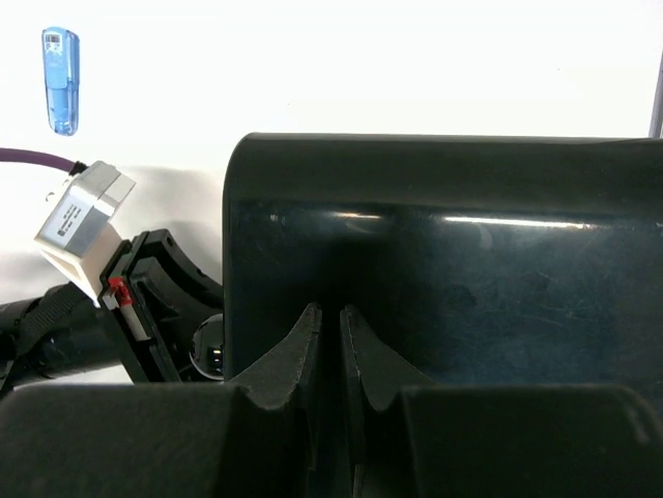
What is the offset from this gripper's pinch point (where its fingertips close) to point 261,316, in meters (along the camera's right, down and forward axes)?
(-0.026, 0.002, 0.005)

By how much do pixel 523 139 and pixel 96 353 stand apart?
26.5 cm

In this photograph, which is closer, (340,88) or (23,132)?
(340,88)

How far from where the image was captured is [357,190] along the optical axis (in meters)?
0.14

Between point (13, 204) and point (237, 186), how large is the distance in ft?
1.10

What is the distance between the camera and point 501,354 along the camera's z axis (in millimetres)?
144

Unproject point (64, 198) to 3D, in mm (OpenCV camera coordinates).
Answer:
(-137, -28, 201)

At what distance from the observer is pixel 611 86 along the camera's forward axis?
0.935ft

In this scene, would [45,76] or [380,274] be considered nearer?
[380,274]

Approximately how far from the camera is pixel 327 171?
0.15 m

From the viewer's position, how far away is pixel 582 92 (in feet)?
0.94

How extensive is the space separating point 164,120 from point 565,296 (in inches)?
12.60

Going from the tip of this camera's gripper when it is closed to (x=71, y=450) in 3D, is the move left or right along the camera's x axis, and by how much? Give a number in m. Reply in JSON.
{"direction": "left", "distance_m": 0.018}

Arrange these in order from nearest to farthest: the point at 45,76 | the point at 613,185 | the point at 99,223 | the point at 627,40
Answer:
the point at 613,185
the point at 99,223
the point at 627,40
the point at 45,76

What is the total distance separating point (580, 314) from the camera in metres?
0.14

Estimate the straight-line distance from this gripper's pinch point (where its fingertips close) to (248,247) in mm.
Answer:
39

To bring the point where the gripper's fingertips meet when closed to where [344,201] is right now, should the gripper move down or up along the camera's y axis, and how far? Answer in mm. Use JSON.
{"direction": "up", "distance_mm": 40}

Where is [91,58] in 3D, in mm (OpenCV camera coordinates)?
(-205, -162, 334)

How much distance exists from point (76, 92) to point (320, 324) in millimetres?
340

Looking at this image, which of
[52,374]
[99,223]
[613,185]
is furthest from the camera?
[52,374]

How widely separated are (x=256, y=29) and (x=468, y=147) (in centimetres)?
23.9

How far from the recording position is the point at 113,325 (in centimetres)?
23.4

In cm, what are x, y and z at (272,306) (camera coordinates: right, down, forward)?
(-2.5, 2.0, 15.3)

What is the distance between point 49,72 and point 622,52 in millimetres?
435

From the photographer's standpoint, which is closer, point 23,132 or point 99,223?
point 99,223

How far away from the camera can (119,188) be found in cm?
22.0

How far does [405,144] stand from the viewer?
0.498 ft
